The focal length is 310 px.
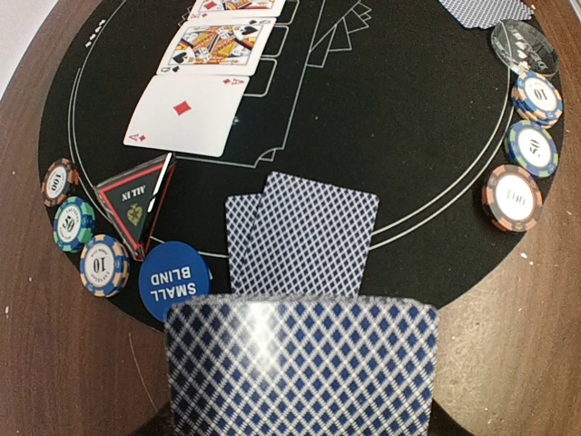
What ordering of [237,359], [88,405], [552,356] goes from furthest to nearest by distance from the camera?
[88,405]
[552,356]
[237,359]

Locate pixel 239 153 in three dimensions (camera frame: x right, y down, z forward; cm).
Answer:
(-3.6, -4.5, 17.9)

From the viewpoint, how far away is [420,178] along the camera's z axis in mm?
162

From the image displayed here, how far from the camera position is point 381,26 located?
0.19 m

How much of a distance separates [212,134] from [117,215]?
8.2 centimetres

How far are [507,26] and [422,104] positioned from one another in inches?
4.88

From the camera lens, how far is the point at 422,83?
0.17 metres

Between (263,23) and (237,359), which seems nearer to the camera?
(237,359)

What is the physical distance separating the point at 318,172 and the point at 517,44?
193mm

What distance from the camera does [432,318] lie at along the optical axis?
2.18 inches

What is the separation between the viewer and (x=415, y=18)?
0.606 feet

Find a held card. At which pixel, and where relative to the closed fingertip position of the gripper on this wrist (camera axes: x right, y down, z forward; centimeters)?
[300,363], offset (-0.1, -2.9, -4.2)

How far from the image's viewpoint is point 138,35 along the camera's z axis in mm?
219

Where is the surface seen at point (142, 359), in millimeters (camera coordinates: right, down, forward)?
(-99, 84, 165)

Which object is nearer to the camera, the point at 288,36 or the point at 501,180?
the point at 501,180

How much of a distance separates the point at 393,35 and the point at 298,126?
0.339 feet

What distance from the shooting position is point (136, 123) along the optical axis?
196 mm

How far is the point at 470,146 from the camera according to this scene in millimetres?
161
